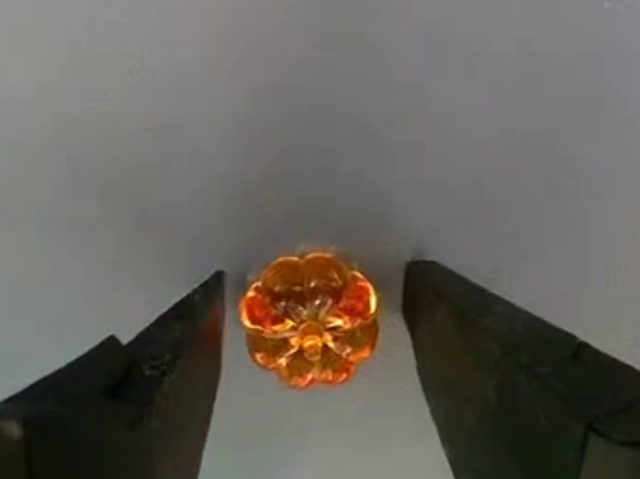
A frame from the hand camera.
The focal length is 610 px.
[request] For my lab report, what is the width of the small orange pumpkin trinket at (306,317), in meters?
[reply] 0.021 meters.
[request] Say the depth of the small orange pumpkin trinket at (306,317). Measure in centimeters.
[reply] 9.3 centimeters.
